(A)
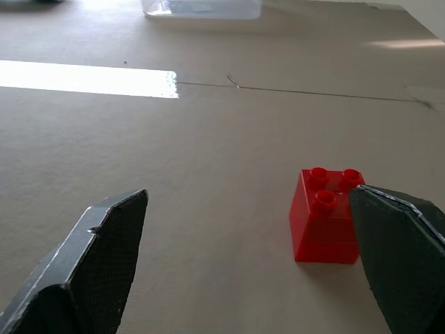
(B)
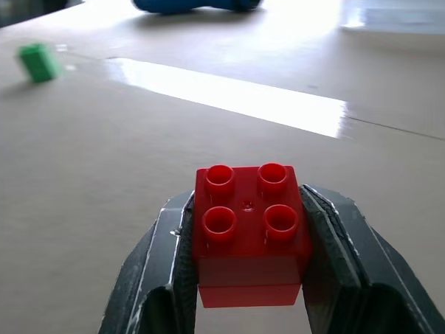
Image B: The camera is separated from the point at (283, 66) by 34.3 centimeters.
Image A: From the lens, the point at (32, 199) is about 16.1 centimeters away.
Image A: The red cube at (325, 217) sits 12.5 centimeters from the camera.
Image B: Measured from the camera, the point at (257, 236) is 7.4 centimeters away.
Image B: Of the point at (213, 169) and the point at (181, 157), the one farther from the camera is the point at (181, 157).
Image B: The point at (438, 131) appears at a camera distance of 22.2 centimeters.
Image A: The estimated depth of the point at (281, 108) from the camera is 24.8 centimeters.
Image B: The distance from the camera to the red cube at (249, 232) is 7.5 centimeters.
